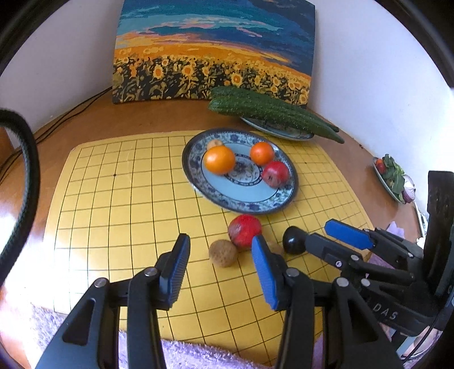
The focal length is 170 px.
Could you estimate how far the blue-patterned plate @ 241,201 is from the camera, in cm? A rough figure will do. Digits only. 19
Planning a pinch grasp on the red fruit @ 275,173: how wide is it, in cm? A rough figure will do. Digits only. 3
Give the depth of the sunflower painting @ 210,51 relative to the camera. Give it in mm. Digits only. 284
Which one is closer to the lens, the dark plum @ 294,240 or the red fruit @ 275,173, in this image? dark plum
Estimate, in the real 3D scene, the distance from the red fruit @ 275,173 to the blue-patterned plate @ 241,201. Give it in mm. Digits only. 51
